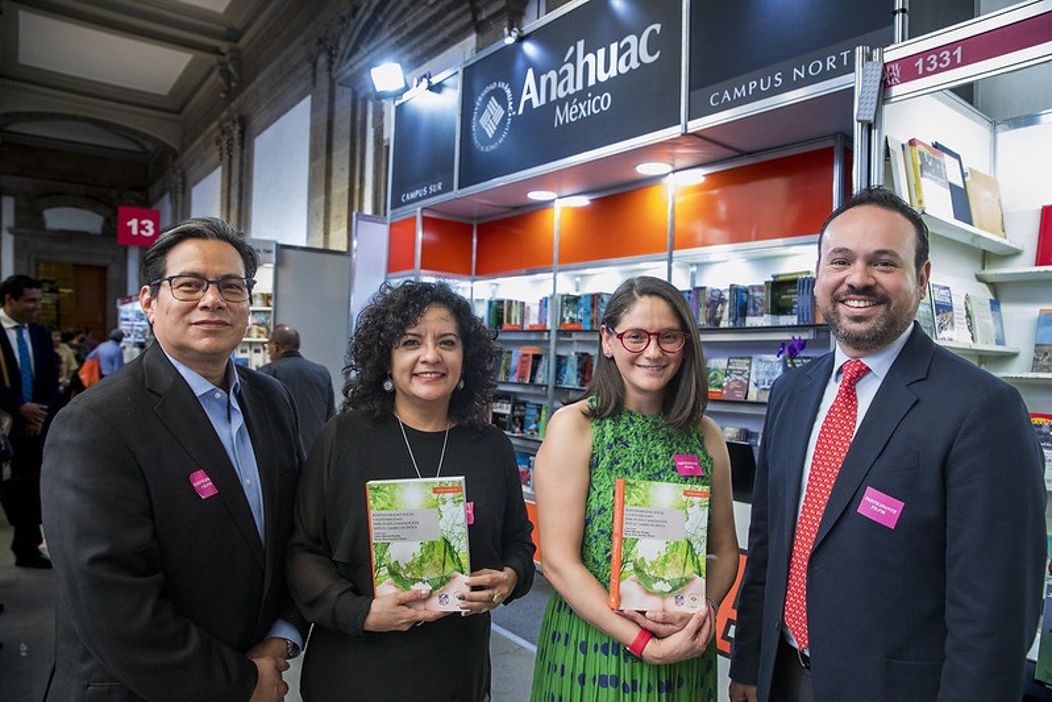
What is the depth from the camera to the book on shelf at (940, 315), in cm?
251.6
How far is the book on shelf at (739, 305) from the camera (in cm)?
397.7
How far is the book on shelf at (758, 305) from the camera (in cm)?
389.6
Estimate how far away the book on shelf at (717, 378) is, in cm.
410.2
